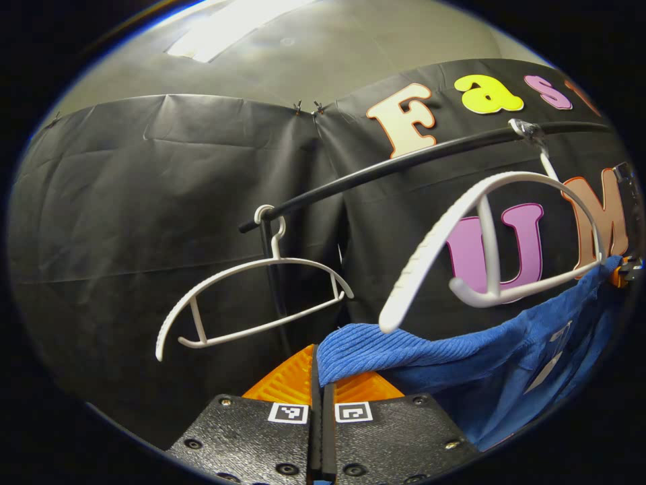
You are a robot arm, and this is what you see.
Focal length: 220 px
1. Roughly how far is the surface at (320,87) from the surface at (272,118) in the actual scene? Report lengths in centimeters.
41.6 centimeters
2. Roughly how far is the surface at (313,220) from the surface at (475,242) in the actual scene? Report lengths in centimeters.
45.8 centimeters
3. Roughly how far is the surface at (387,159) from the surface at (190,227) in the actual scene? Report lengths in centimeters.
54.3 centimeters
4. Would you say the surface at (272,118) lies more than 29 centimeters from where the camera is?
yes
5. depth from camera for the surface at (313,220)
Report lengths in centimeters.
64.9 centimeters
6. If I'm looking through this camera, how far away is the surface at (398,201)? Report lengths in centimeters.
56.2 centimeters
